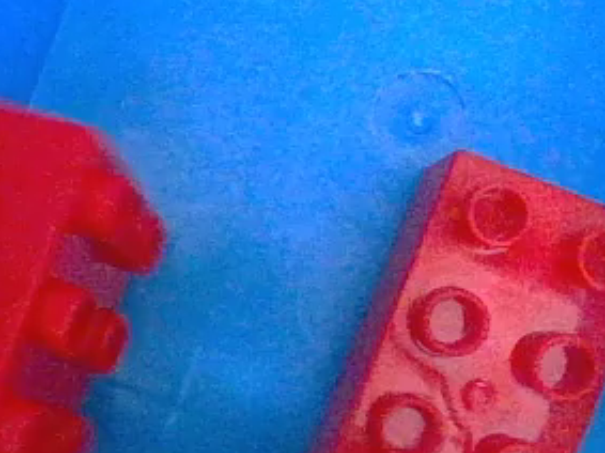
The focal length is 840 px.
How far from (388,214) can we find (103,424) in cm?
5.8

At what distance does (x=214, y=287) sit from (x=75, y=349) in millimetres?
34

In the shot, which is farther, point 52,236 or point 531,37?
point 531,37

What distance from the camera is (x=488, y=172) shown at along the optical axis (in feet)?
0.402

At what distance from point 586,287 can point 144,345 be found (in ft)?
0.219

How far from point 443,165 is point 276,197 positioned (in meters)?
0.028

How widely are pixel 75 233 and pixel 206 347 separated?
37mm

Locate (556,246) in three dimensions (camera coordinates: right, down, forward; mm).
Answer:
(34, 3, 122)

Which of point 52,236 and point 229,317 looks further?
point 229,317

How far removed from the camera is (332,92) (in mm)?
143

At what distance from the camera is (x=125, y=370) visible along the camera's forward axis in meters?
0.135

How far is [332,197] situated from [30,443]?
0.211ft

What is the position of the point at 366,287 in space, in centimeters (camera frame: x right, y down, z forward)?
(1.0, 1.0, 14.1)

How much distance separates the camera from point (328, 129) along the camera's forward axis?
0.468 feet

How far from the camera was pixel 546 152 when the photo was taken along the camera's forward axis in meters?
0.146

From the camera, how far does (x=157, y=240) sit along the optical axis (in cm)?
13.0

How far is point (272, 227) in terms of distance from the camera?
14.0cm

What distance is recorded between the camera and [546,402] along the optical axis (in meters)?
0.120

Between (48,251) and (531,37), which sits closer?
(48,251)

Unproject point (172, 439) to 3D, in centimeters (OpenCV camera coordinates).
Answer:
(-2.1, 3.5, 13.5)

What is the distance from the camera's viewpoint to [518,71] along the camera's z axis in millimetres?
147
